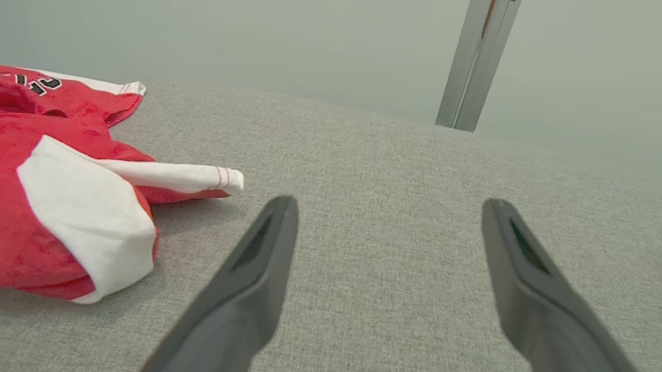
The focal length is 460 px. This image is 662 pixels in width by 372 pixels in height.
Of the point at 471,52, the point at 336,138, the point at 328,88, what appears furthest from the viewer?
the point at 328,88

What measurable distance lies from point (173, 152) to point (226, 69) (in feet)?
1.588

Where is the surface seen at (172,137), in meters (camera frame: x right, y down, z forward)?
(-0.124, -0.039, 0.374)

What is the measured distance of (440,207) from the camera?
0.333 m

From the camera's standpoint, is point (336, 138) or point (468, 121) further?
point (468, 121)

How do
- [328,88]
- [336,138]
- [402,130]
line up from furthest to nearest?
[328,88] → [402,130] → [336,138]

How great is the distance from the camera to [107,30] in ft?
2.619

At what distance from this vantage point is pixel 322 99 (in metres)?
0.804

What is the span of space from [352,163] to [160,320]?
0.632 ft

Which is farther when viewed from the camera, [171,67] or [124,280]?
[171,67]

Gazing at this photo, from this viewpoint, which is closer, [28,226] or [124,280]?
[28,226]

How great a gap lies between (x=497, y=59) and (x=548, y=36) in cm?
8.5

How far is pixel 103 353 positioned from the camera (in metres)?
0.214

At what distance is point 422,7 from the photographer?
70.4cm

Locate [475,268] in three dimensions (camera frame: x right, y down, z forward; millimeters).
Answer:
(92, 52, 283)

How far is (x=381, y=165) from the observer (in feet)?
1.230

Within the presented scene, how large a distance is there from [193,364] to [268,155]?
0.302 m

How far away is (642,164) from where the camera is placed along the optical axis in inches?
30.70

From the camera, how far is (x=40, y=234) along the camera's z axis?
20.5cm

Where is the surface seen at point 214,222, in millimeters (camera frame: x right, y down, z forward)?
(-71, 22, 290)

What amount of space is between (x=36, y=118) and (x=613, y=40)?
763 mm

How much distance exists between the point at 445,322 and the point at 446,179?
0.500ft

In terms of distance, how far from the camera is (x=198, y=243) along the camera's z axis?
274 mm
